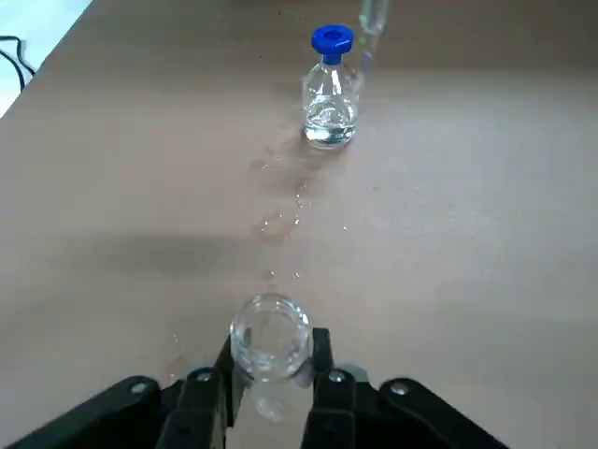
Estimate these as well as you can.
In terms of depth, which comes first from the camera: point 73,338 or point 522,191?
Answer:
Looks like point 73,338.
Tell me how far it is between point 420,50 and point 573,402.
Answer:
Around 433 mm, point to point.
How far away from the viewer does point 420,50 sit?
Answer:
Looks like 486 mm.
